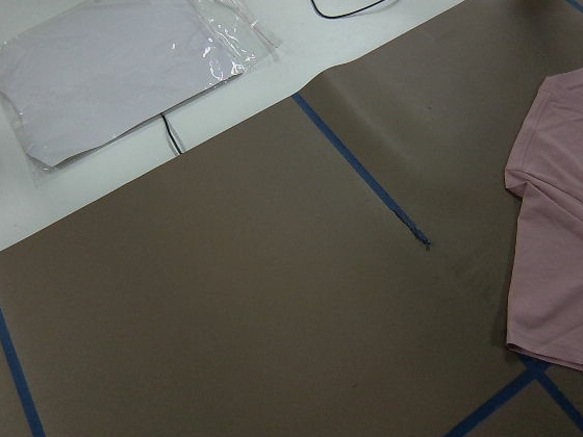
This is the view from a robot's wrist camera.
The spot at pixel (433, 53) and the spot at pixel (417, 16) differ in depth, and the closer of them is the spot at pixel (433, 53).
Seen from the camera, the spot at pixel (137, 412) lies at a depth of 444 mm.
The range from the camera to the spot at pixel (52, 326) is 486 mm.
Comparing the spot at pixel (111, 329) with the spot at pixel (235, 21), the nearer to the camera is the spot at pixel (111, 329).
